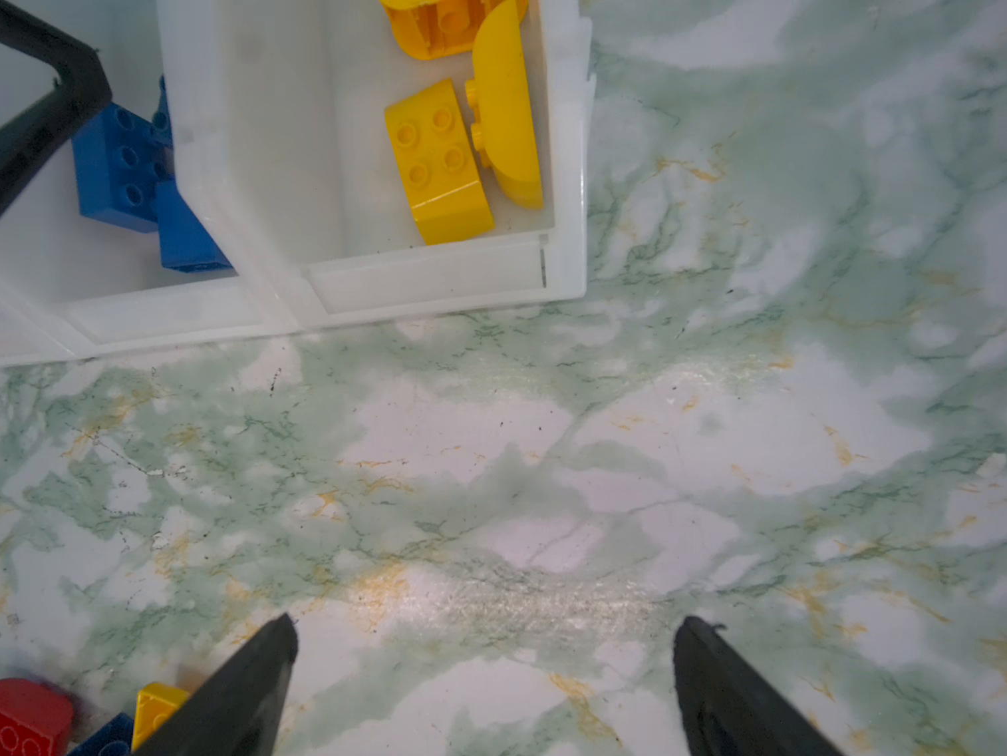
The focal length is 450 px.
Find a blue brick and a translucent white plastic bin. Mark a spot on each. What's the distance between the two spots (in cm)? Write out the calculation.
Blue brick: pixel (119, 156), depth ≈ 20.5 cm
Translucent white plastic bin: pixel (287, 76), depth ≈ 17.3 cm
Gap across the image ≈ 9.2 cm
Depth gap = 20.5 − 17.3 = 3.2 cm
Total distance = √(gap across the image² + depth gap²) = √(9.2² + 3.2²) = 9.7 cm
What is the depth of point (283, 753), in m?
0.241
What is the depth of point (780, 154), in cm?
18.2
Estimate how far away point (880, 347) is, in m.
0.178
